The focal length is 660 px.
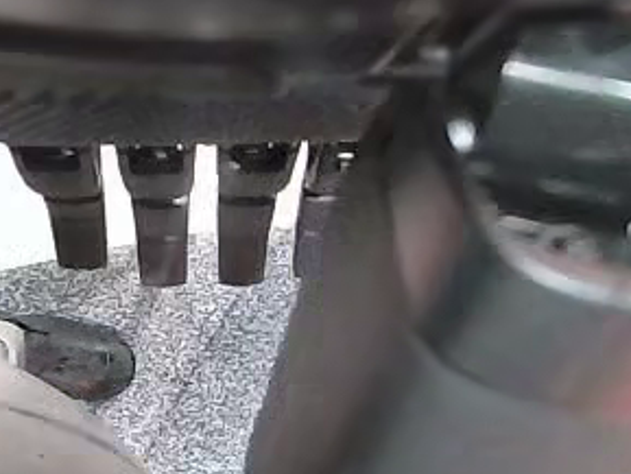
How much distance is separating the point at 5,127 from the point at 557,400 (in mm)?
70

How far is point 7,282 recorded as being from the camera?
0.563m

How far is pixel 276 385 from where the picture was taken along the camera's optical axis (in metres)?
0.080

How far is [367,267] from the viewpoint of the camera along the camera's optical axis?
64 mm

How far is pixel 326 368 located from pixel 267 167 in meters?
0.078

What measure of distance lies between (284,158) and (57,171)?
0.047 metres

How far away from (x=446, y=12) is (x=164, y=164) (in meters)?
0.097

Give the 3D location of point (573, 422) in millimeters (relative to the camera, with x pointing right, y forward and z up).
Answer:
(22, 60, -16)

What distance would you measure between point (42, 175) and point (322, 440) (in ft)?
0.304

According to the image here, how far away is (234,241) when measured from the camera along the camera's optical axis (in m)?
0.180

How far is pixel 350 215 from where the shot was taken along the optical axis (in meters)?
0.068

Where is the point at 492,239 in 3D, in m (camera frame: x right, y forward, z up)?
(0.013, 0.054, 0.000)

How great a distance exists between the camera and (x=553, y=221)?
2.52 inches

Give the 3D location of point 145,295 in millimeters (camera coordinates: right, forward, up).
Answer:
(-160, 605, -56)

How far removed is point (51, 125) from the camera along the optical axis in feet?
0.264

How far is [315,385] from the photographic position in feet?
0.230

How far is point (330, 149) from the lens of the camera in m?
0.135

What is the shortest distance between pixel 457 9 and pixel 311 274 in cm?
3.1
